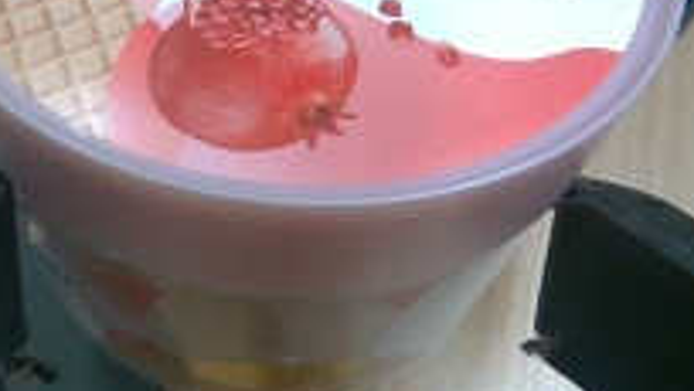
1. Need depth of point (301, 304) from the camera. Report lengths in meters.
Its depth is about 0.080 meters.
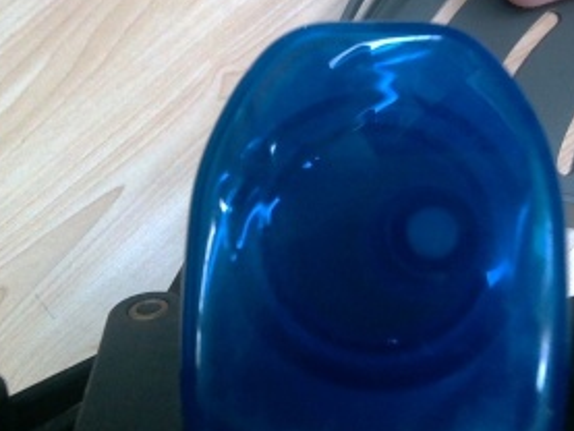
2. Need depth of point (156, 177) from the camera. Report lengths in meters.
Its depth is about 0.218 meters.
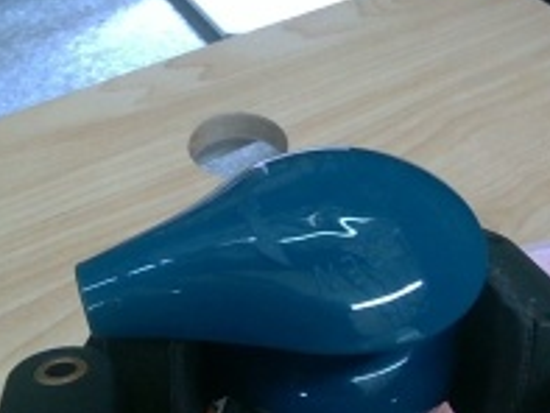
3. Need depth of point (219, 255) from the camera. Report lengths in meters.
Its depth is about 0.076 meters.
